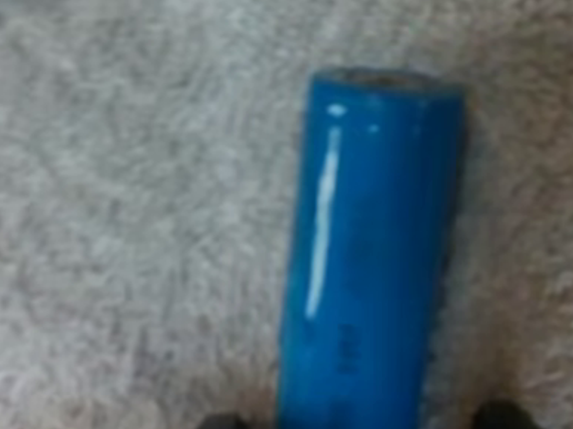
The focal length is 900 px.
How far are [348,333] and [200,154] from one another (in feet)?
0.094

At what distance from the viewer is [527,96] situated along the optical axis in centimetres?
9.4

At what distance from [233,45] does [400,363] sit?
40 millimetres

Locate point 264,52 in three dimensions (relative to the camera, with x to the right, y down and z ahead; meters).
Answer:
(-0.002, -0.018, 0.101)

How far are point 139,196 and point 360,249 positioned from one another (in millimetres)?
33

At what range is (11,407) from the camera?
12.7 centimetres

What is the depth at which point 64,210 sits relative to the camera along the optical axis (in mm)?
116

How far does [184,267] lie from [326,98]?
0.034 m

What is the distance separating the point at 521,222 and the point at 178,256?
1.64 inches

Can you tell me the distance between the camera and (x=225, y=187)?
0.351 feet

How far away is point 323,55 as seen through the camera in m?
0.100

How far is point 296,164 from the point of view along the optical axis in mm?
106

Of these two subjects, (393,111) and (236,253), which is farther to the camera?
(236,253)

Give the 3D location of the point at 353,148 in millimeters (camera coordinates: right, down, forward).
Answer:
(6, -6, 87)

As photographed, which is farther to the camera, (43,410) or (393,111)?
(43,410)

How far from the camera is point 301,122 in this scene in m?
0.103

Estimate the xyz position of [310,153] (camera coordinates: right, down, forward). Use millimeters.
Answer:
(2, -6, 91)

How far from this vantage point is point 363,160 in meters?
0.087

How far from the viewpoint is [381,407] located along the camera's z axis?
0.098 meters
